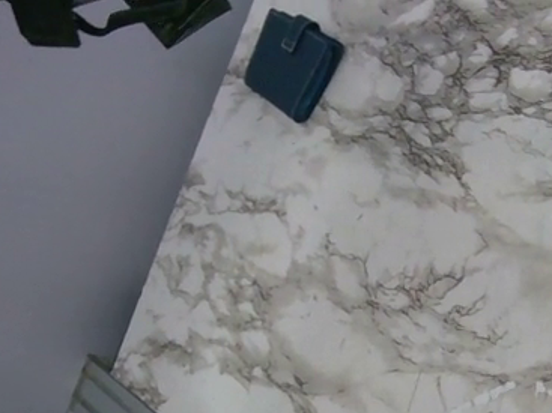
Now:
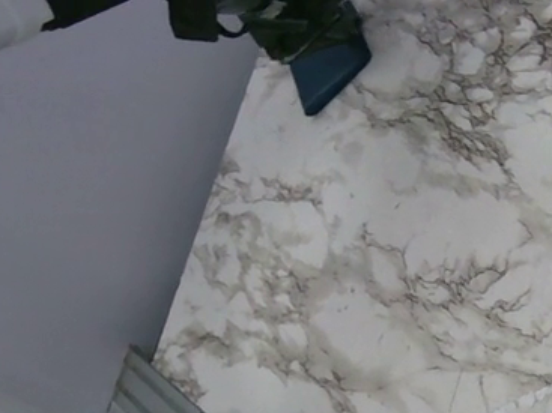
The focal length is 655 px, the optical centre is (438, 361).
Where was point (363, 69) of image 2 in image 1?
[327, 88]
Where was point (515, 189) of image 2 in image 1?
[471, 202]
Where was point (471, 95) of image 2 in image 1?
[431, 113]
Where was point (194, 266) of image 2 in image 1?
[157, 276]
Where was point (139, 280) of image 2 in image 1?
[100, 289]
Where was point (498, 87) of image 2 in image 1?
[456, 107]
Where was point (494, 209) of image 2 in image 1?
[452, 220]
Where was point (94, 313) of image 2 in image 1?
[53, 321]
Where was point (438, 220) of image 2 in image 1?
[399, 230]
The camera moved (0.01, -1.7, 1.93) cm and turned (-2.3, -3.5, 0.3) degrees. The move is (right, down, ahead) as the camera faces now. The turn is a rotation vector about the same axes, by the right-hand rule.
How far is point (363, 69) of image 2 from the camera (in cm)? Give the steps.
Same point in image 1: (327, 88)
Lens distortion: small
With the camera's turn undone = (327, 88) rotated by (2.3, 3.5, -0.3) degrees = (365, 60)
Shift in y = 60 - 69 = -9 px, too small to triangulate
Depth ~ 55.1 cm
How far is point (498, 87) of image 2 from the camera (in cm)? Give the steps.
Same point in image 1: (456, 107)
Lens distortion: small
With the camera's turn undone = (456, 107) rotated by (2.3, 3.5, -0.3) degrees = (495, 75)
Shift in y = 75 - 87 = -12 px
Pixels from centre = 75 - 361 = -286 px
Depth = (focal length * move down - pixels from centre * move ahead) / shift = (655 * (-1.7) - (-286) * 1.93) / (-12) = (-1113.5 - (-551.98)) / (-12) = -561.52 / (-12) = 46.8 cm
